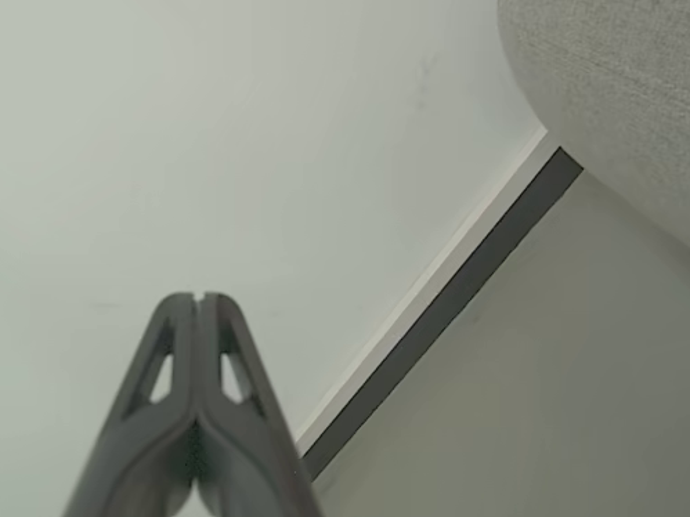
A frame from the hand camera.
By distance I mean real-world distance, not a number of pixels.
Prompt: Distance between the spot at pixel (508, 390) and the spot at pixel (458, 105) please
Tell me briefly.
Response: Around 29.4 centimetres.

Prompt: Given the spot at pixel (458, 105) and the spot at pixel (201, 14), return the one farther from the camera. Tell me briefly.
Response: The spot at pixel (458, 105) is further away.

Prompt: What is the distance between the camera and the spot at pixel (599, 165)? Tell me briefly.
Response: Roughly 38.2 centimetres from the viewpoint.

